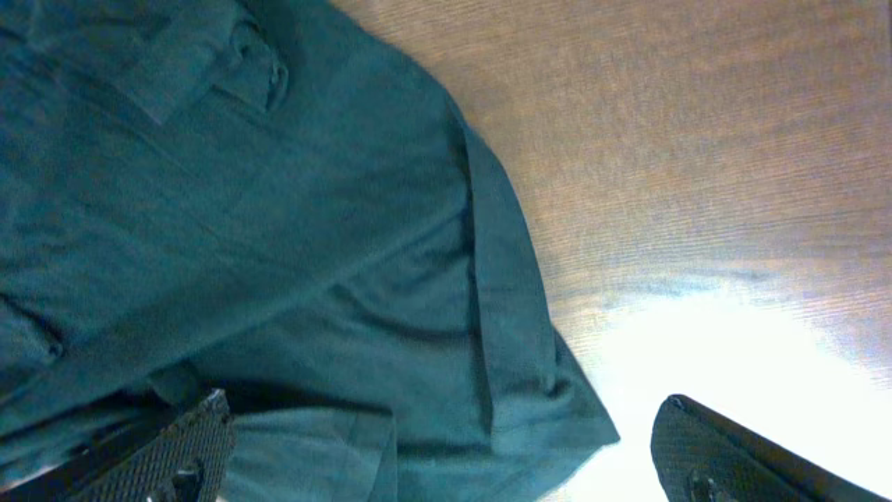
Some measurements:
Prompt: What is the depth gap between the gripper fingertips and the fabric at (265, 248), along the approach direction only? [cm] Leave out the unit.
Response: 22.2

Prompt: Tell me the sideways distance I'd have to cover to line up with the fabric. [cm] Leave out the unit. Use signs: + is left.
Response: 12.8

